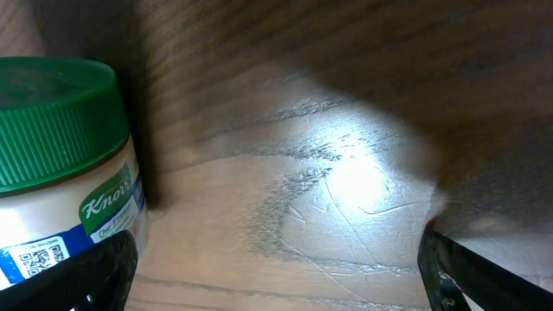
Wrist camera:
(1) The round green-lidded jar is the target. How far do I shift sideways and vertically to align? (Unit: millimeters) Roughly is fine.
Solution: Left by 61 millimetres and up by 25 millimetres
